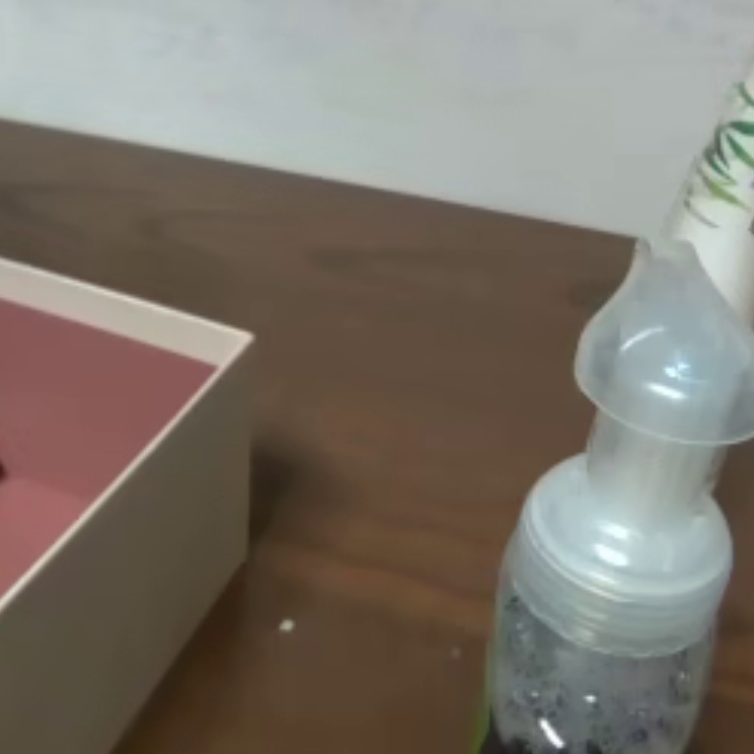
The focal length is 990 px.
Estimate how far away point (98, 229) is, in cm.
53.4
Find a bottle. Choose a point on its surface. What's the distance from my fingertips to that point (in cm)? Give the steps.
Where the fingertips would meet: pixel (408, 744), depth ≈ 9.5 cm
Bottle: pixel (618, 551), depth ≈ 17.0 cm
Forward = object depth − fingertip depth = 17.0 − 9.5 = 7.5 cm
Right of the fingertips ≈ 3.6 cm
Down from the fingertips ≈ -0.6 cm
Total distance = √(forward² + right² + down²) = √(7.5² + 3.6² + (-0.6)²) = 8.3 cm
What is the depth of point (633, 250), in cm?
59.1
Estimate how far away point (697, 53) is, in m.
0.535
